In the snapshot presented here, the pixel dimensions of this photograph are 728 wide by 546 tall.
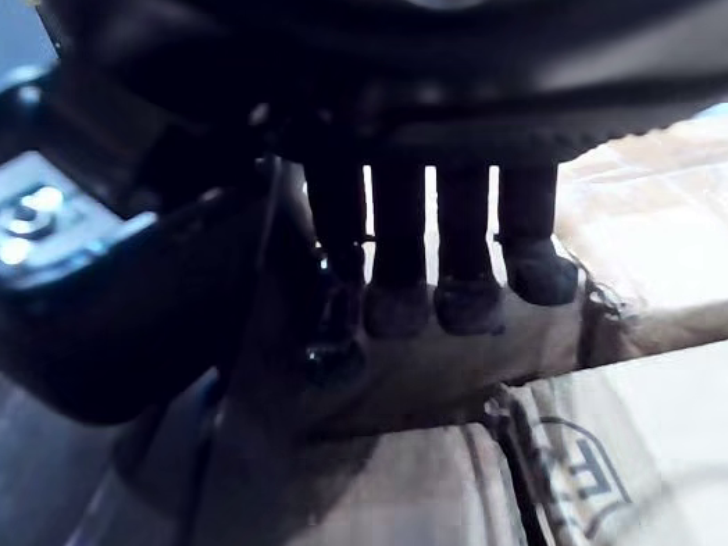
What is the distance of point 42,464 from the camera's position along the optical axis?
0.215 ft

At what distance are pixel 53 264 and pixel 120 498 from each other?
3.9cm

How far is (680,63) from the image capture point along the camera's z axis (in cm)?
4.6

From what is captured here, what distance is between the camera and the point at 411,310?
0.342 ft

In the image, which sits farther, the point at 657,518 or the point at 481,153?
the point at 657,518

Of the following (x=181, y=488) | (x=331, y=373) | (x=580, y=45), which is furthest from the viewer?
(x=331, y=373)

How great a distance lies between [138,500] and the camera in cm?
6.7

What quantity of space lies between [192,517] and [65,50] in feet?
0.225

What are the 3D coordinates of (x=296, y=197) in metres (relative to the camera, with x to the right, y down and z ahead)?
(-0.014, -0.016, 0.089)

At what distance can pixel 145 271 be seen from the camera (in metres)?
0.055

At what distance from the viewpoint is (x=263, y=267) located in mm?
75

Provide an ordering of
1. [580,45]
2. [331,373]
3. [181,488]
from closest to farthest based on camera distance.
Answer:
[580,45] < [181,488] < [331,373]

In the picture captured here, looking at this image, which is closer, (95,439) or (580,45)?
(580,45)

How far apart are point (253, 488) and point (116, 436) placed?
25 mm

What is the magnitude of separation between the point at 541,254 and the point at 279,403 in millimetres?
74

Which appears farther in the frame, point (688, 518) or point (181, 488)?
point (688, 518)

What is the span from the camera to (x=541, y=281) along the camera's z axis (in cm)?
10.6

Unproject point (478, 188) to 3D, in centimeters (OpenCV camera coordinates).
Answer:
(2.7, -2.0, 9.6)

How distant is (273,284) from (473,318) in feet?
0.176

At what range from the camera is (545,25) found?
0.046 metres

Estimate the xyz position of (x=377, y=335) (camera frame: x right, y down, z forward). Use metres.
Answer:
(0.003, 0.015, 0.101)

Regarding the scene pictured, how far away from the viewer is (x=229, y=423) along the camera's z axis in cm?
7.4

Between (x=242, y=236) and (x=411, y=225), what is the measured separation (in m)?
0.048
